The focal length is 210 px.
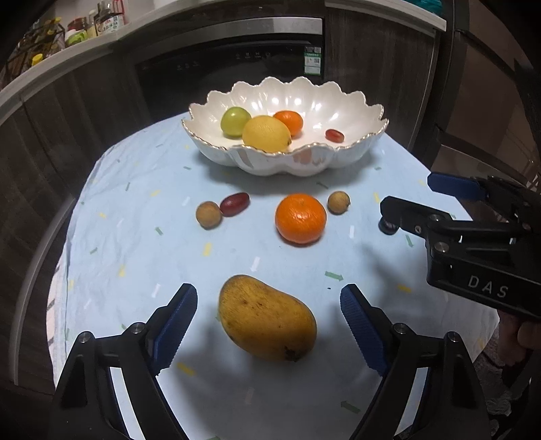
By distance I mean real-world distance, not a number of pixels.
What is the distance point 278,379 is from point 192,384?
0.06 m

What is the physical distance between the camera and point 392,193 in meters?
0.22

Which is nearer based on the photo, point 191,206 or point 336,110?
point 191,206

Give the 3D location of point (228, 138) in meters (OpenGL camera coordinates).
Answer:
(-0.060, 0.138, -0.293)

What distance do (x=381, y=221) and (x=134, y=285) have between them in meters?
0.25

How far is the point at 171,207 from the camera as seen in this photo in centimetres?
22.6

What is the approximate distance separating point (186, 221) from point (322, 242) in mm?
143

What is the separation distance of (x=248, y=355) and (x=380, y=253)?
0.14 m

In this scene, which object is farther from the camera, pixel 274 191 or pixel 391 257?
pixel 274 191

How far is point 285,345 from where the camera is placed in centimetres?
10.8

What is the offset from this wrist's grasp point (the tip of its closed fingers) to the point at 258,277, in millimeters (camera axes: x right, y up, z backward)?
(-8, -5, -40)

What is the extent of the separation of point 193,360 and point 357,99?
15.86 inches

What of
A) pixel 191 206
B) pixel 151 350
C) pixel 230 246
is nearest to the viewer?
pixel 151 350

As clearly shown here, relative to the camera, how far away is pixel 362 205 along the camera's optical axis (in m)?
0.21

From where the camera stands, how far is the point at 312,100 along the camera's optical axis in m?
0.33

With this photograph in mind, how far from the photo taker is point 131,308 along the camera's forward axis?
5.98 inches

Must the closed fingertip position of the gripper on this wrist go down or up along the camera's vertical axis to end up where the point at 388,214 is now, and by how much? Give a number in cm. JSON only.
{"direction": "up", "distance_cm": 4.5}

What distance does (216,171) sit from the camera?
0.858ft

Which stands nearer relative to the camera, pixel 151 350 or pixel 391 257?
pixel 151 350

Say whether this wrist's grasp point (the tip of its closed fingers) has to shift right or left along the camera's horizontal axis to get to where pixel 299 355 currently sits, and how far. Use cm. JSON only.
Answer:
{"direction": "right", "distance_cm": 1.9}

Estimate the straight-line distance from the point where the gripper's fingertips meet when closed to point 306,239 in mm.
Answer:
59

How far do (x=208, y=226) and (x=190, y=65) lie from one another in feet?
1.85

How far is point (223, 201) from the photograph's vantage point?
20.8 centimetres

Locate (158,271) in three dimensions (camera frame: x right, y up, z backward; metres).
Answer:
(-0.105, -0.040, -0.177)

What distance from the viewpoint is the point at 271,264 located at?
178 millimetres

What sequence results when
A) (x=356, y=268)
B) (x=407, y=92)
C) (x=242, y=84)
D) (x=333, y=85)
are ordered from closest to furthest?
(x=356, y=268), (x=333, y=85), (x=242, y=84), (x=407, y=92)

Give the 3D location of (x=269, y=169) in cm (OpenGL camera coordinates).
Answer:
(0.2, 6.0, -20.2)
